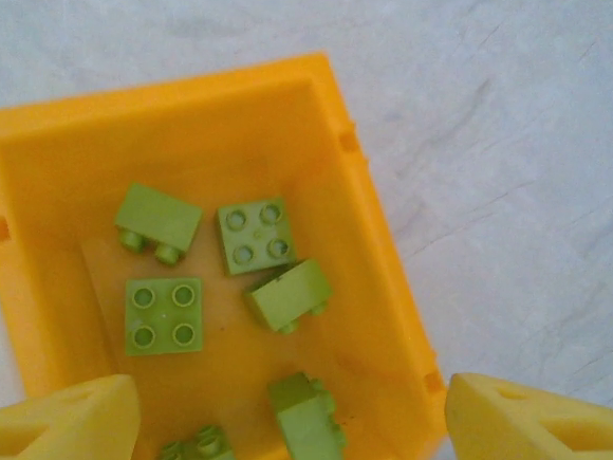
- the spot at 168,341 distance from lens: 6.8 in
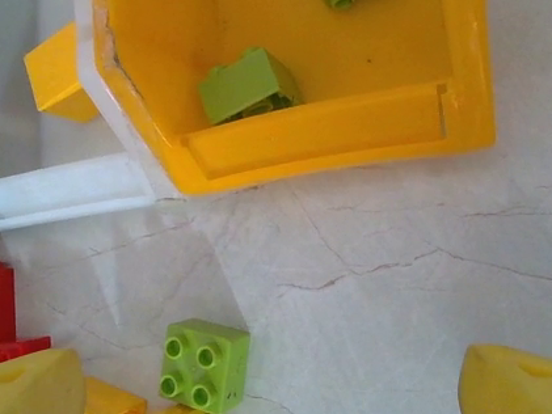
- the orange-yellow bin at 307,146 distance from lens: 7.2 in
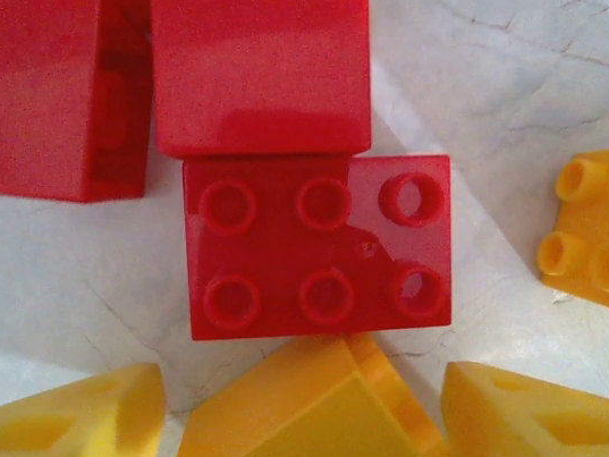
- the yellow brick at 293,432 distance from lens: 2.7 in
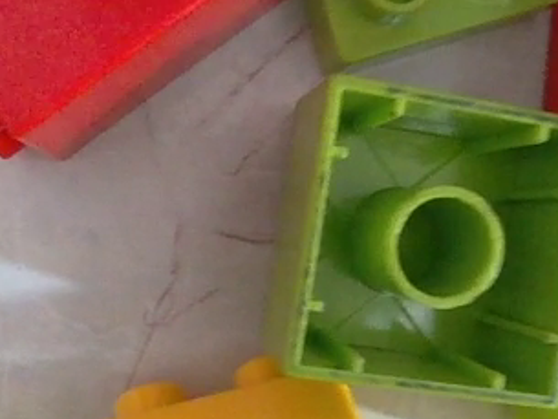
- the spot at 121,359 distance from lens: 3.7 in
